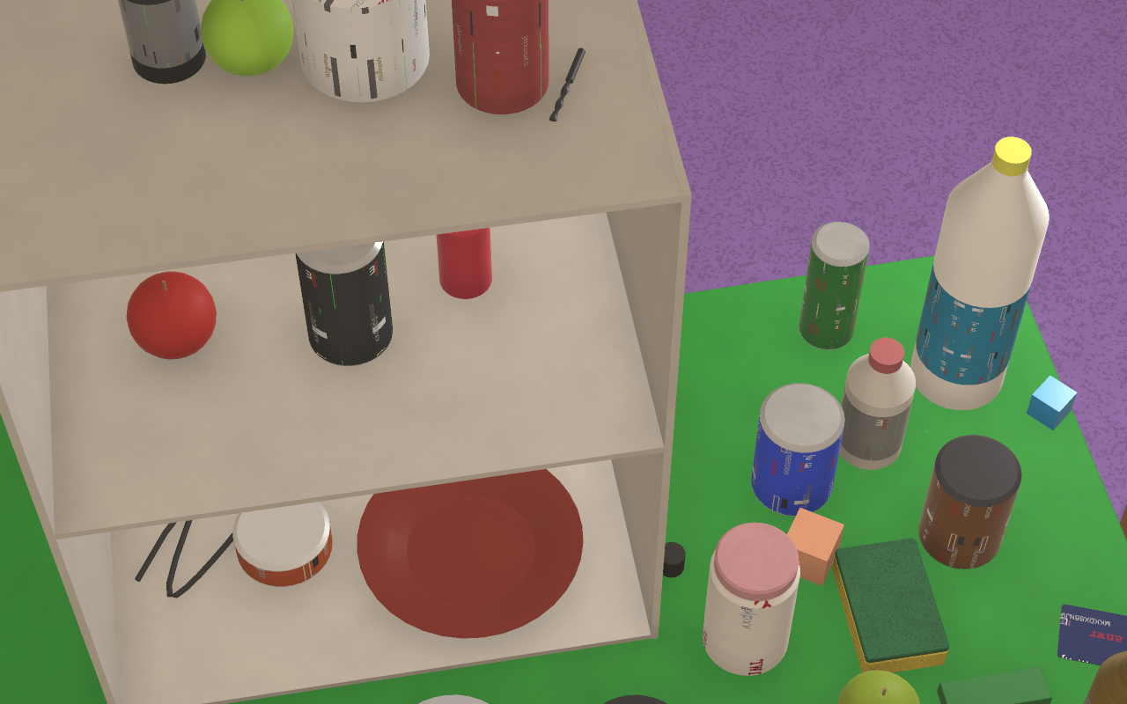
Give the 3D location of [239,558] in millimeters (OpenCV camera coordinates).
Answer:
(-284, 181, 1836)

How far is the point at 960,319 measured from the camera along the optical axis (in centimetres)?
185.9

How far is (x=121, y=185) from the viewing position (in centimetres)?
135.7

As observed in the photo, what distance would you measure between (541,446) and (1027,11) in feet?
6.74

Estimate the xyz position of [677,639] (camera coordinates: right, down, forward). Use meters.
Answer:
(0.099, 0.249, 1.815)

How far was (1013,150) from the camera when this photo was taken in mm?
1740

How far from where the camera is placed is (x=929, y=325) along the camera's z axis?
1903 mm

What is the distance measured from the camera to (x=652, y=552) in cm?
172.5

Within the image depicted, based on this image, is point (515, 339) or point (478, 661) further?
point (478, 661)

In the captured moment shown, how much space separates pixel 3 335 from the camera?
142.4 cm

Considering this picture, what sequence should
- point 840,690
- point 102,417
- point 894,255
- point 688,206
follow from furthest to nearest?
point 894,255, point 840,690, point 102,417, point 688,206

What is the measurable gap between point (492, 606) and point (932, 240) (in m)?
1.46

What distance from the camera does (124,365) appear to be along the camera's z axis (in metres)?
1.63

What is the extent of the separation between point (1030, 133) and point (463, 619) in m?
1.72

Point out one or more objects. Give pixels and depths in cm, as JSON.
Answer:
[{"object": "bottle", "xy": [980, 281], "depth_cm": 181.1}, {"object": "sponge", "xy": [889, 606], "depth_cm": 179.9}]

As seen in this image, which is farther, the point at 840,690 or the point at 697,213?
the point at 697,213

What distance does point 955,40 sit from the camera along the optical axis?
334.1 cm

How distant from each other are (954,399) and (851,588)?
0.793ft
